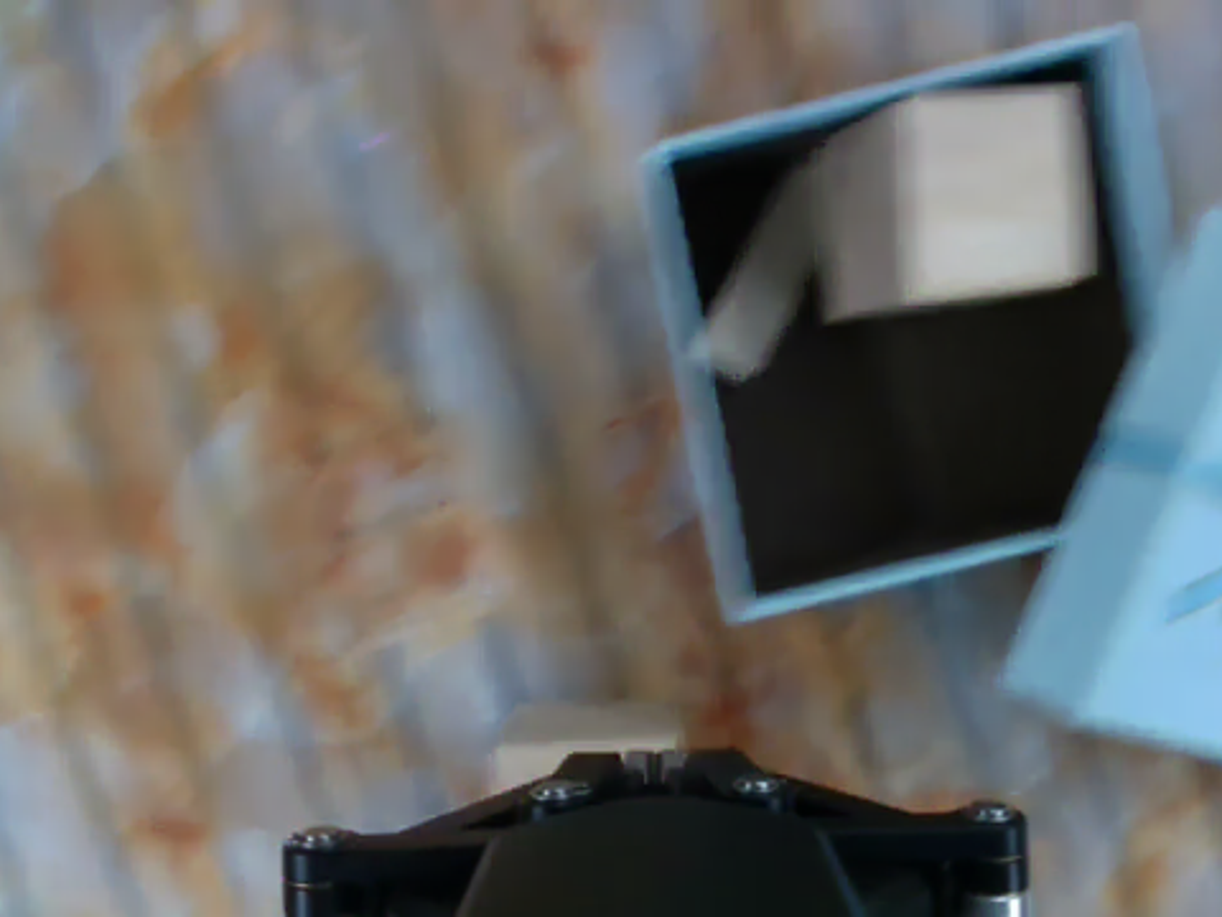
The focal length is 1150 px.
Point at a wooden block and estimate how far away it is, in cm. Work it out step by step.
Location: (955, 207)
Edges: (816, 217), (1089, 178)
Apparent span = sqrt((1089 - 816)^2 + (217 - 178)^2) = 276 px
Actual span: about 8.6 cm
Depth = focal length * actual span / apparent span = 1150 * 8.6 / 276 = 35.8 cm
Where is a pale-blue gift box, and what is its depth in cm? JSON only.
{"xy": [1103, 52], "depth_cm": 35.7}
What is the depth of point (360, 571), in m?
0.432
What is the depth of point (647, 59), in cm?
41.9
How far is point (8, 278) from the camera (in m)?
0.426
